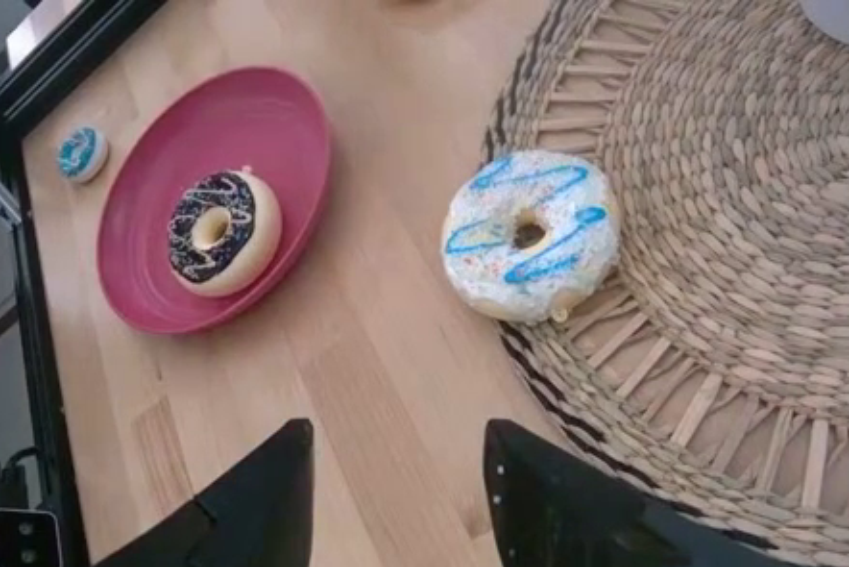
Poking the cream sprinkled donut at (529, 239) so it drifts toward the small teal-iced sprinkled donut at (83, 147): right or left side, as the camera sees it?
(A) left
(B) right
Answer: B
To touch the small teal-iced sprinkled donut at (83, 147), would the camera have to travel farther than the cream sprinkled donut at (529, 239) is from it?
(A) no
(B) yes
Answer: B
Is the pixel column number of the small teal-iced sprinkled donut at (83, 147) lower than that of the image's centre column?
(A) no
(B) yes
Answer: B
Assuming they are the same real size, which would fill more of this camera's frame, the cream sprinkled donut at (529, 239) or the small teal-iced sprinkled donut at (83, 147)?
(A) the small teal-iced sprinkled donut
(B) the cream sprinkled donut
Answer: B
